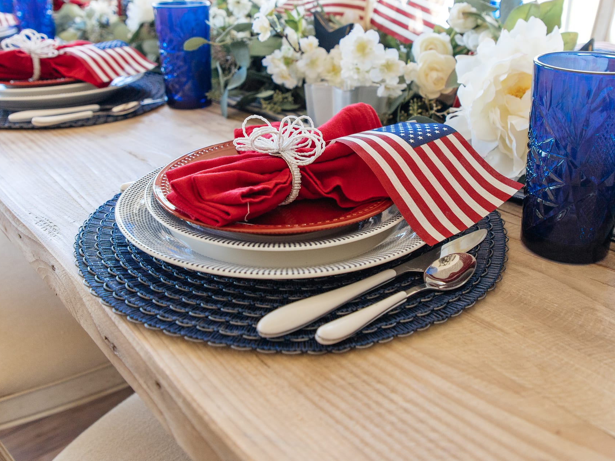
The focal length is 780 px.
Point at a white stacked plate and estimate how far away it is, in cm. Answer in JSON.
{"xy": [264, 249], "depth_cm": 65.7}
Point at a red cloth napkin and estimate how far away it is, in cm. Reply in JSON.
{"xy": [274, 177], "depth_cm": 71.0}
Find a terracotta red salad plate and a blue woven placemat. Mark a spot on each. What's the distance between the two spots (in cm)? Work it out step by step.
Terracotta red salad plate: pixel (275, 218), depth: about 71.2 cm
Blue woven placemat: pixel (256, 296), depth: about 66.4 cm
Offset in the image plane: about 6.4 cm
Depth offset = 71.2 - 66.4 = 4.8 cm
Total distance = sqrt(offset in the image plane^2 + depth offset^2) = sqrt(6.4^2 + 4.8^2) = 8.0 cm
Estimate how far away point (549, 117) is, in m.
0.709
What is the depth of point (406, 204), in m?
0.712
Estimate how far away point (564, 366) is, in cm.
60.3
